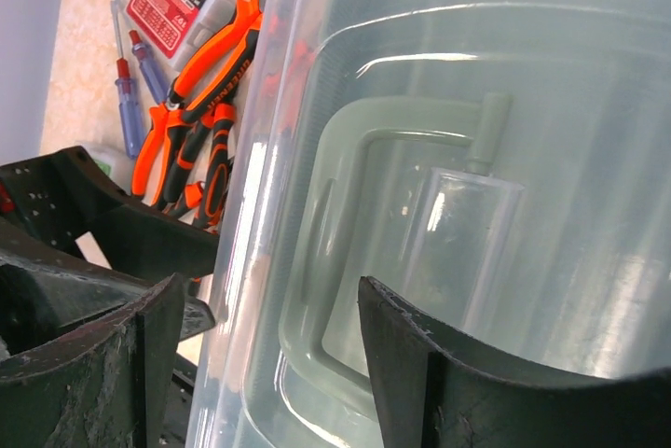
Operator: am i left of the moulded sage-green carry handle @ <417, 116>
Answer yes or no.
Robot: yes
Operator: What is the lateral distance, with direction, from the gripper tips to the small flat red box @ <165, 21> in mm?
Robot: 114 left
Operator: Range to the small flat red box @ <165, 21> in mm? Just the number.
Robot: 407
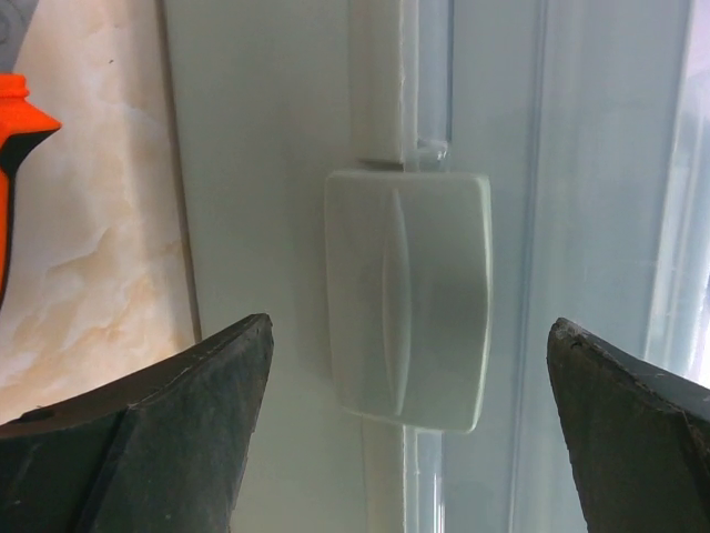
Operator: Range to the latch @ <407, 298> in mm? Just the number.
Robot: 161
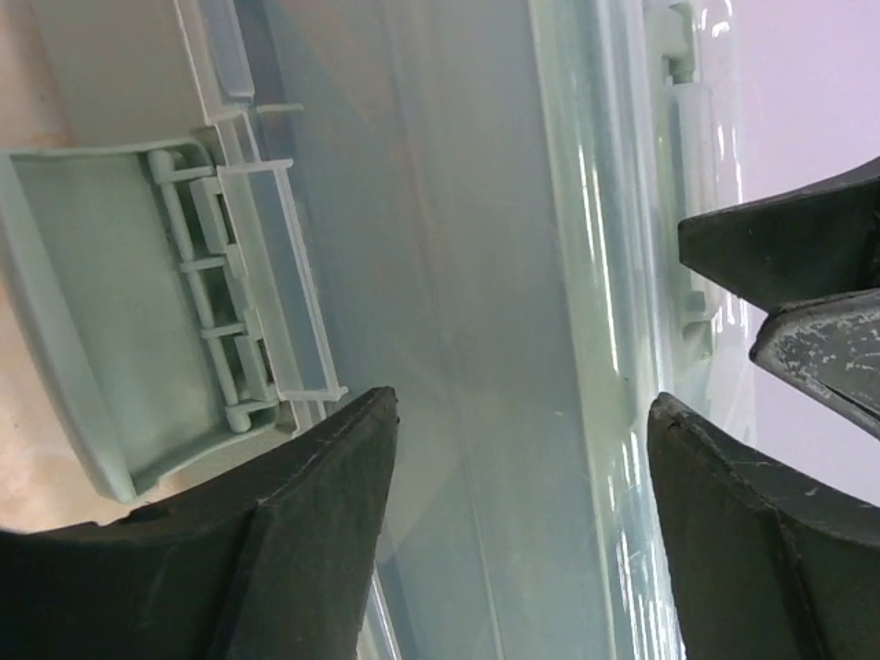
Operator: Range to the sage-green hinged latch @ <117, 332> in mm? Just the number.
Robot: 135
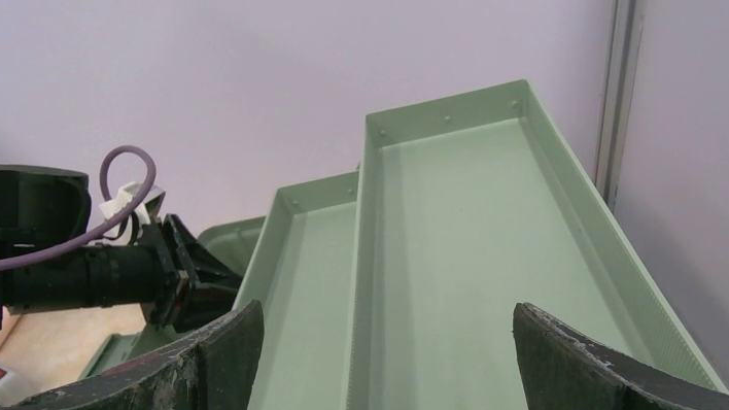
Operator: Range to the trays @ <456, 268> in mm? Just the number.
Robot: 324
